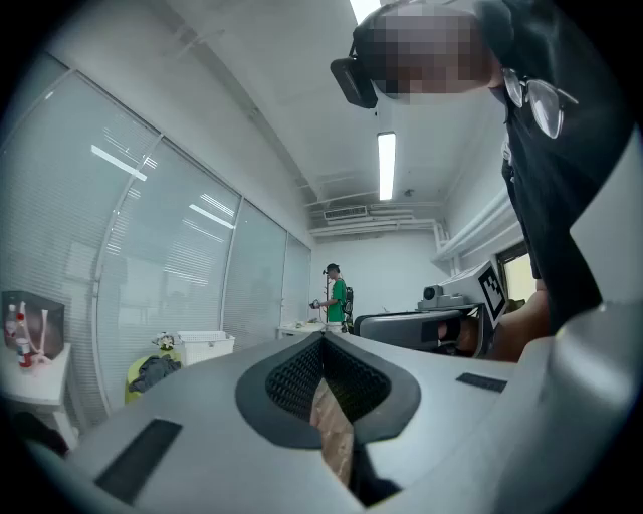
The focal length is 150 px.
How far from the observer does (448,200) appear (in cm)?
250.0

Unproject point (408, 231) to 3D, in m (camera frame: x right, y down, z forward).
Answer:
(2.021, -0.634, 3.230)

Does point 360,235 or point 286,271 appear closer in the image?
point 286,271

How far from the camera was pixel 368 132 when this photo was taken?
1702mm

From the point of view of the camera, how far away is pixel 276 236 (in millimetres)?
2268

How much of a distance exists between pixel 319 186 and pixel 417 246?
2.490 metres

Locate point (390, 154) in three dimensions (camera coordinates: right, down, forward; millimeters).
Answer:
(782, -1194, 1443)

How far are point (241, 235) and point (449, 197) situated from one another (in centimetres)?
377.3

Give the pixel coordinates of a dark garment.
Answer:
[153,373]

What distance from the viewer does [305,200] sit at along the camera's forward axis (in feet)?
10.909

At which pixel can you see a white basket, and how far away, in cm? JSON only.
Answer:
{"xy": [206, 345], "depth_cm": 73.3}

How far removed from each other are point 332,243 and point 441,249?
2372mm

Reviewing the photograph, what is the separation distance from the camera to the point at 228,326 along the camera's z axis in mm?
1333

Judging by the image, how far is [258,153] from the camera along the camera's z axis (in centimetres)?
182.7

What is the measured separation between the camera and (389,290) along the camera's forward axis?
3.016 metres

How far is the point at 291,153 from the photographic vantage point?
2.023 m

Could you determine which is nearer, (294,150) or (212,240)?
(212,240)

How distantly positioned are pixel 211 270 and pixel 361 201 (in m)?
3.080

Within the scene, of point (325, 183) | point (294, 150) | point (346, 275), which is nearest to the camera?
point (294, 150)
